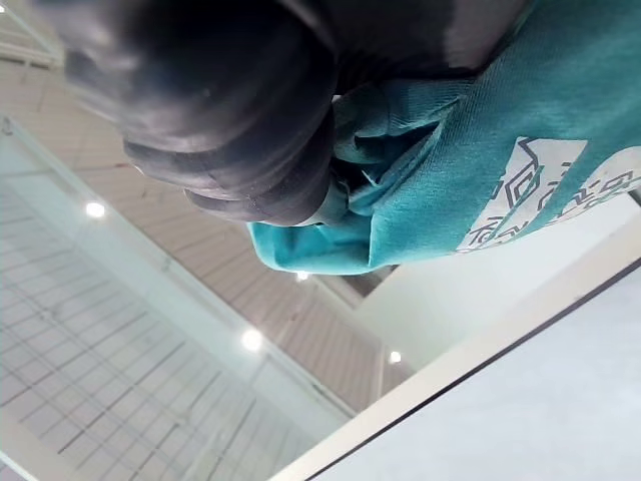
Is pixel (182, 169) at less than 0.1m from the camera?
Yes
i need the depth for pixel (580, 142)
0.090m
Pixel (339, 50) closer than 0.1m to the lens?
Yes
